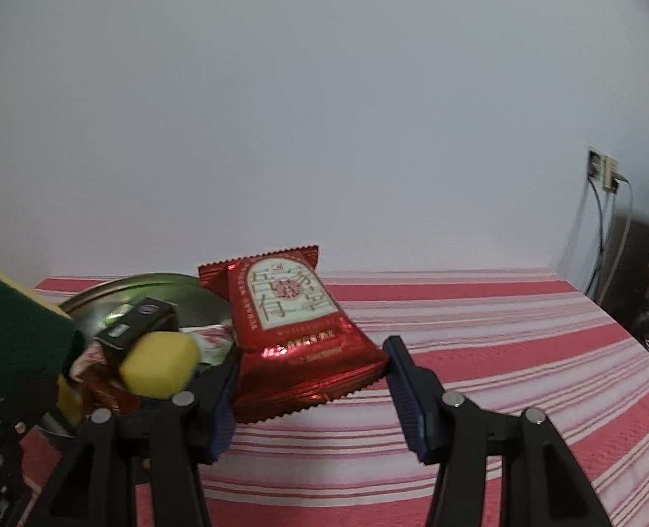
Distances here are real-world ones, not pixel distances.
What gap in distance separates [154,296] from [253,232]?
19.2 cm

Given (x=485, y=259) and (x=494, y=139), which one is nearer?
(x=494, y=139)

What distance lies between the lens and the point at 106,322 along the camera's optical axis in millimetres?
293

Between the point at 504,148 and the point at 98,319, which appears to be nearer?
the point at 98,319

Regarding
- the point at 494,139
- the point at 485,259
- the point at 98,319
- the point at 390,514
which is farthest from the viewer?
the point at 485,259

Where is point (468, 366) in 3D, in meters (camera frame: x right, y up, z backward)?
(0.161, -0.113, -0.286)

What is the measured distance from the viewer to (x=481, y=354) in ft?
0.988

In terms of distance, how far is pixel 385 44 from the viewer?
348 mm

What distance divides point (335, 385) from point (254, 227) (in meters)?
0.390

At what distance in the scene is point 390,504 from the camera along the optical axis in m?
0.153

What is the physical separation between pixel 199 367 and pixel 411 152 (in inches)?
16.28

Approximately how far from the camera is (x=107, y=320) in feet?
0.966

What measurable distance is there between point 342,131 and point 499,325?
35.9cm

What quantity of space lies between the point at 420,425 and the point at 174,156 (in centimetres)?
47.0

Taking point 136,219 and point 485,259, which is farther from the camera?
point 485,259

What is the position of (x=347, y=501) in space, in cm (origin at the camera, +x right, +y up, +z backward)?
(1.8, -16.9, -15.7)

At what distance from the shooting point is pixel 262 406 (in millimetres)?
93

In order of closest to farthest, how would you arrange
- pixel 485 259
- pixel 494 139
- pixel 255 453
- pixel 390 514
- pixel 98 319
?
pixel 390 514 < pixel 255 453 < pixel 98 319 < pixel 494 139 < pixel 485 259

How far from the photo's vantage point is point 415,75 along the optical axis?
14.67 inches

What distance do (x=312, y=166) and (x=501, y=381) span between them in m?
0.382

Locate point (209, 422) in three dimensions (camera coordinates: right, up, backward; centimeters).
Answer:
(-3.3, -4.5, -7.0)

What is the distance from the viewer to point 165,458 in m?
0.051

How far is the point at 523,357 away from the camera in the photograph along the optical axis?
0.286 meters
